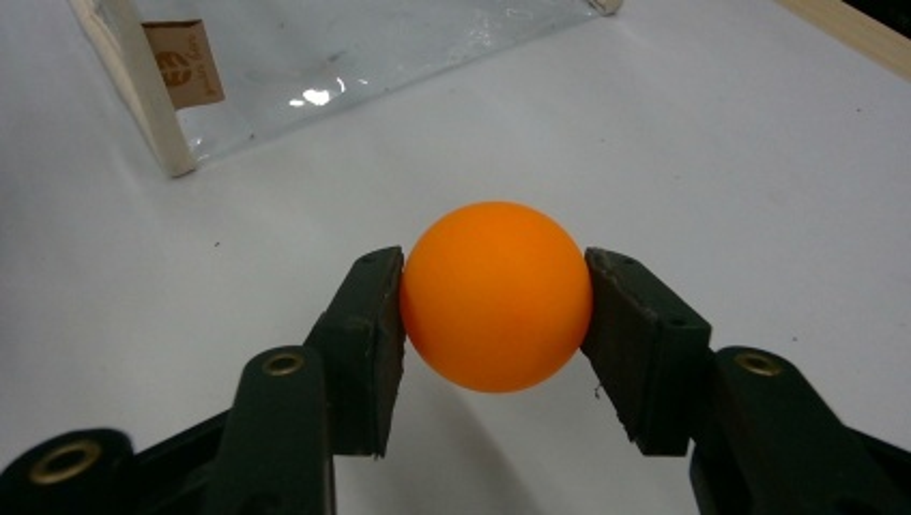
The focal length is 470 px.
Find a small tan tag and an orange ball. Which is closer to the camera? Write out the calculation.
Small tan tag: at (179, 41), depth ≈ 14.7 cm
Orange ball: at (495, 301), depth ≈ 7.0 cm
Comparison: 7.0 < 14.7
Closer to the camera: orange ball
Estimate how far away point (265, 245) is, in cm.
17.0
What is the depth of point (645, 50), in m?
0.253
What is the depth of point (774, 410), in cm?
5.6
